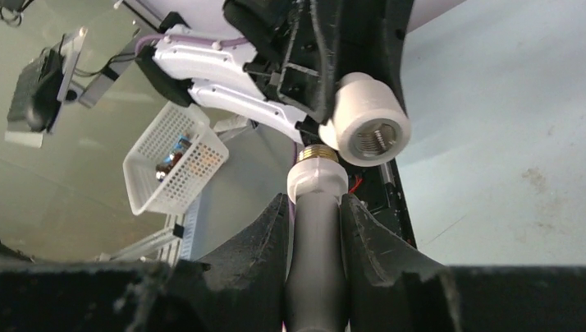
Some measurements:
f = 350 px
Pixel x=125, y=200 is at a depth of 62.9 inches.
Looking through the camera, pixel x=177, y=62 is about 18.7 inches away.
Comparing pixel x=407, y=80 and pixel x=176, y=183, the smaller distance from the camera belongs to pixel x=407, y=80.
